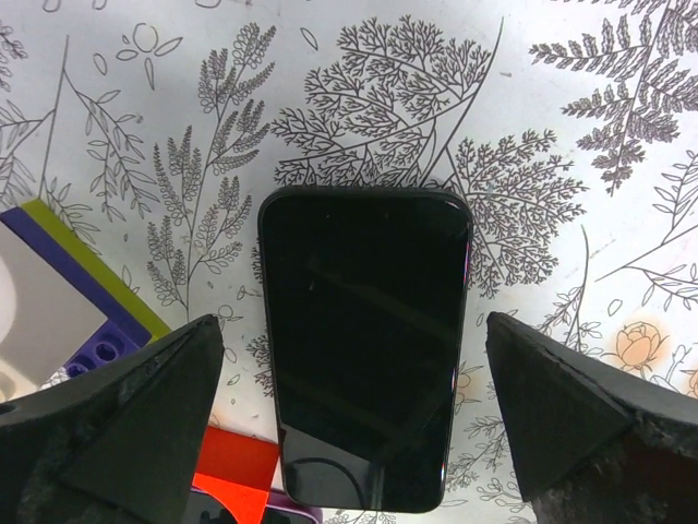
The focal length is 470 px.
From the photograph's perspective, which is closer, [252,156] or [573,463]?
[573,463]

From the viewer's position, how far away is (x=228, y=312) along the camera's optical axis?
0.184 m

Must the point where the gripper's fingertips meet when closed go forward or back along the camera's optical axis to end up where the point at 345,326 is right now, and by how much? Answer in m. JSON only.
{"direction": "forward", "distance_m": 0.024}

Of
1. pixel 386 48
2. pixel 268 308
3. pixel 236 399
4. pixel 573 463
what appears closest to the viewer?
pixel 573 463

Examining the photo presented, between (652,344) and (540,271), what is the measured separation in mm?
55

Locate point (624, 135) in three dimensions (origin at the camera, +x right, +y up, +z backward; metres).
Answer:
(0.087, 0.040, -0.147)

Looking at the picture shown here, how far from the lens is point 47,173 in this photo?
0.548ft

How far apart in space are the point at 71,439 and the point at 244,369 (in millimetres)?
123

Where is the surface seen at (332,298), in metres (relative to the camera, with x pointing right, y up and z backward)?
(-0.006, -0.013, -0.168)

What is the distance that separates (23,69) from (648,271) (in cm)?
22.2

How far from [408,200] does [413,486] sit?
0.129m

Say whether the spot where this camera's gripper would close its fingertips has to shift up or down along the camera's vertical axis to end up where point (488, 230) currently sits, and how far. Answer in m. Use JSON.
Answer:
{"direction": "up", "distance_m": 0.031}

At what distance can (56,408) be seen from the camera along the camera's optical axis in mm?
77

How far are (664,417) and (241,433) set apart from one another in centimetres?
17.7

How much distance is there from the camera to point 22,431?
0.062m

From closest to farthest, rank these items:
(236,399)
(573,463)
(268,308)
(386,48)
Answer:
(573,463)
(386,48)
(268,308)
(236,399)

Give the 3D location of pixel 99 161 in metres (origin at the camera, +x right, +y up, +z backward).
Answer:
(-0.086, 0.035, -0.164)

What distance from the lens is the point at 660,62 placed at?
0.139m

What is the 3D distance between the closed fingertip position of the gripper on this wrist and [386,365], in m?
0.037

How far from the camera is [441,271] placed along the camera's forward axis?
6.28 inches

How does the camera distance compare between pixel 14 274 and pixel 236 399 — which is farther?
pixel 236 399

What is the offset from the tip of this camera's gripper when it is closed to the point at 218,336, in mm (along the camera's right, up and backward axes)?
(-42, -3, 2)

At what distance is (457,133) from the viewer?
151mm

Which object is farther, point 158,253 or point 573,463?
point 158,253

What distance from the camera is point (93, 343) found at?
16.9cm

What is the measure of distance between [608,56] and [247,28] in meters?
0.109

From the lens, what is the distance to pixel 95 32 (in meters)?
0.148
